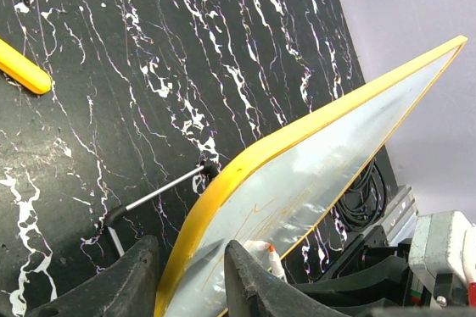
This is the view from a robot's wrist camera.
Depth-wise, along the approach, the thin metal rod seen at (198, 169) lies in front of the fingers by 21 centimeters.
